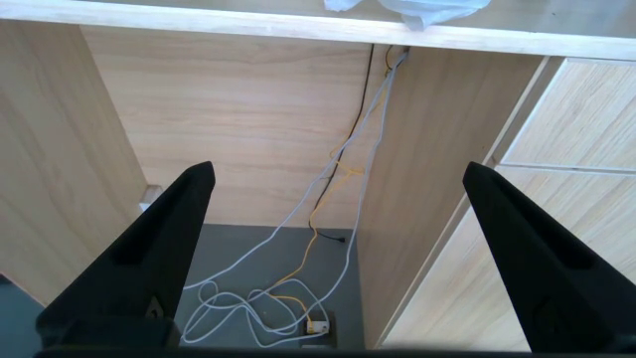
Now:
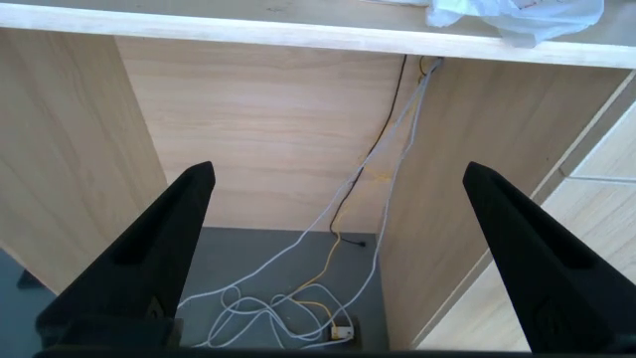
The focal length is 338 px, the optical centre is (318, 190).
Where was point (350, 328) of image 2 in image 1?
[325, 322]
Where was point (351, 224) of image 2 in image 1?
[327, 219]
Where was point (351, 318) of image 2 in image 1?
[327, 313]
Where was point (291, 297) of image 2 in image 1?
[268, 292]
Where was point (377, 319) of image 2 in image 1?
[352, 314]
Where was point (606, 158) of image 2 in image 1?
[529, 145]
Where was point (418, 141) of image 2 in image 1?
[388, 136]
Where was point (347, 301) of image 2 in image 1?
[323, 296]
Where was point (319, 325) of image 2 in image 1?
[295, 319]
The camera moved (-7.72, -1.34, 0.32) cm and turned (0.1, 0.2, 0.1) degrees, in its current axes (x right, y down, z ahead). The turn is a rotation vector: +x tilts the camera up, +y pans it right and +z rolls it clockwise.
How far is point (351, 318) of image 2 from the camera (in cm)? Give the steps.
In image 1: (327, 313)
Lens distortion: small
Corrected for the turn = (327, 313) rotated by (-0.1, -0.2, -0.1) degrees = (326, 314)
Parallax in x = 326 − 351 = -25 px
Pixels from centre = 326 − 318 = 8 px
Depth = (focal length × move right − pixels from centre × move ahead) / parallax = (338 × (-7.72) − 8 × 0.32) / (-25) = (-2609.36 − 2.56) / (-25) = -2611.92 / (-25) = 104.5 cm
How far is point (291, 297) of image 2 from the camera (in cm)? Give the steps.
In image 1: (268, 292)
Lens distortion: small
Corrected for the turn = (268, 292) rotated by (-0.1, -0.2, -0.1) degrees = (267, 293)
Parallax in x = 267 − 291 = -24 px
Pixels from centre = 267 − 318 = -51 px
Depth = (focal length × move right − pixels from centre × move ahead) / parallax = (338 × (-7.72) − (-51) × 0.32) / (-24) = (-2609.36 − (-16.32)) / (-24) = -2593.04 / (-24) = 108.0 cm
